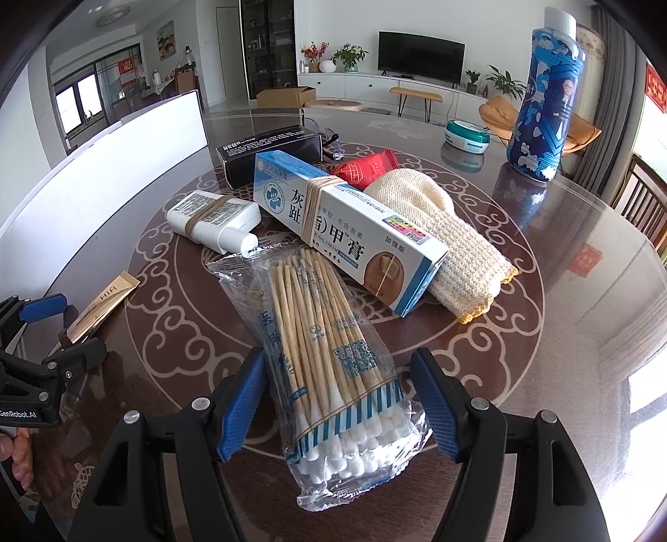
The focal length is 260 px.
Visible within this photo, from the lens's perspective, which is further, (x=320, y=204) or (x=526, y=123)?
(x=526, y=123)

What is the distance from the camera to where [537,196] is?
243mm

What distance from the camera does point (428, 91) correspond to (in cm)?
183.7

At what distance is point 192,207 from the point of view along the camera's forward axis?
0.18 meters

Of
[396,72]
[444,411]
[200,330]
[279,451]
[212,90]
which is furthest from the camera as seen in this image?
[212,90]

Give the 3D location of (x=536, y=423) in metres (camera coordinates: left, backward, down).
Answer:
(-0.066, -0.056, 0.046)

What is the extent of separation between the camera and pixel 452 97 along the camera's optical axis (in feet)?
5.82

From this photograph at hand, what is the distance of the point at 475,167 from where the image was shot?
272 millimetres

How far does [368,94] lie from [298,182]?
280.5 centimetres

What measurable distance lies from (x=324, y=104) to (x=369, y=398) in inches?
111.00

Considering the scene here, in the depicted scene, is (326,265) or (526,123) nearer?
(326,265)

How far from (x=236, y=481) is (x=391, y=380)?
0.09 metres

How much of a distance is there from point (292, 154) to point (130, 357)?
228mm

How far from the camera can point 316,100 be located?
7.614 ft

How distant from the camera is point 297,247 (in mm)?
160

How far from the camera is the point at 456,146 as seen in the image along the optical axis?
30.8 centimetres

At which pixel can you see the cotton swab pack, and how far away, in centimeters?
[334, 359], 10.0 centimeters

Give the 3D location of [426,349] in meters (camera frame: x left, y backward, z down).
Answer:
(-0.040, -0.108, 0.029)
